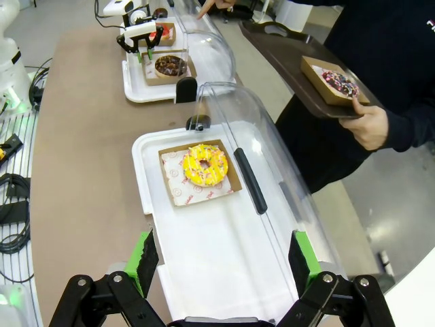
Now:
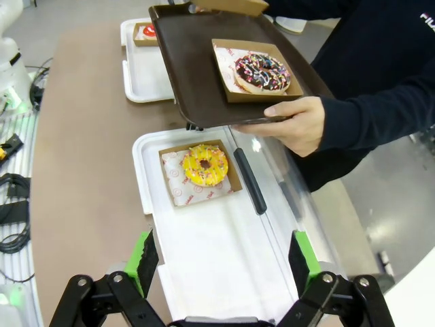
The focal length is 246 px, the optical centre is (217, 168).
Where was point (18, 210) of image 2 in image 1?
[17, 210]
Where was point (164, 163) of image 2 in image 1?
[164, 163]
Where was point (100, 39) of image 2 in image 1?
[100, 39]
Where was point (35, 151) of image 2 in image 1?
[34, 151]
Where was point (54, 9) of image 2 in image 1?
[53, 10]
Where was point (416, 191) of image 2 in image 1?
[416, 191]
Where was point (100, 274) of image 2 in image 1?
[100, 274]
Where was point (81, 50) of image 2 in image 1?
[81, 50]
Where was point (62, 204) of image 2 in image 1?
[62, 204]
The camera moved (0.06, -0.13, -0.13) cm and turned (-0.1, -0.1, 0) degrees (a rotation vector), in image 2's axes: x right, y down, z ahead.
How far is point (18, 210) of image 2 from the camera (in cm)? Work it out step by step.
Match in image 1: (17, 210)
Lens distortion: too large to triangulate
Depth by eye ≈ 51.2 cm
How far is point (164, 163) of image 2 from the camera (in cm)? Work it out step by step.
Match in image 1: (164, 163)
Lens distortion: small
With the camera's turn undone = (164, 163) rotated by (0.1, 0.1, 0) degrees = (164, 163)
Parallax in x = 164 - 164 = 0 px, too small to triangulate
Depth by eye ≈ 51.2 cm
